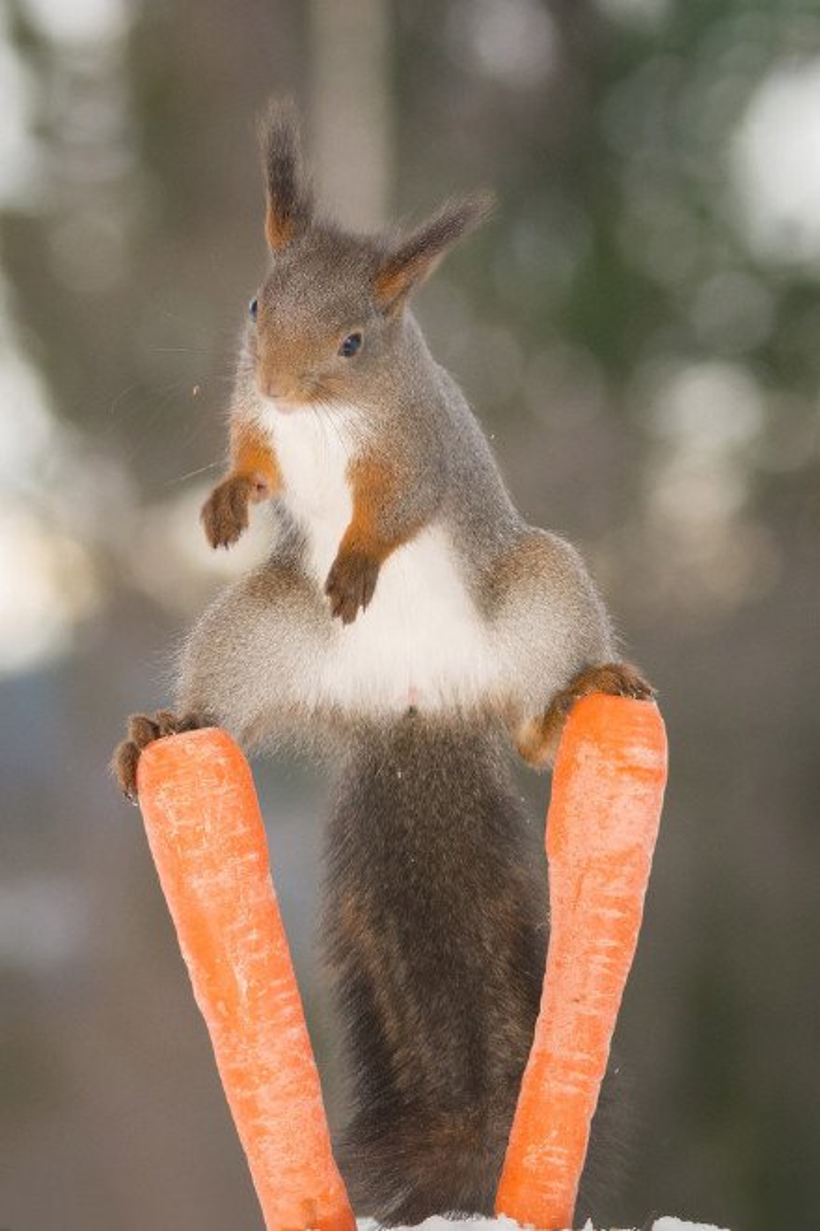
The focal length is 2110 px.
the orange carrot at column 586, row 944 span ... 18 centimeters
